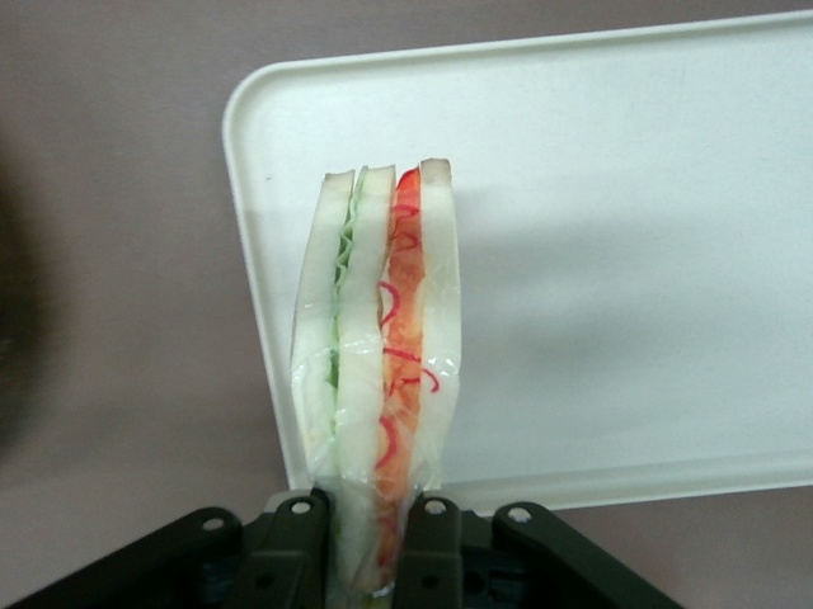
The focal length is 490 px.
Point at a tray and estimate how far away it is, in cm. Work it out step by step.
Pixel: (630, 164)
Opposite edges: (514, 40), (561, 506)
Apparent span = √((561 - 514)² + (506 - 40)²) = 468 px
Actual span ≈ 27.1 cm
Depth = focal length · actual span / apparent span = 490 · 27.1 / 468 = 28.4 cm
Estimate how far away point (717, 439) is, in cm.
30.9
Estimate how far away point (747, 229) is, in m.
0.271
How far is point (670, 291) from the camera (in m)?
0.280
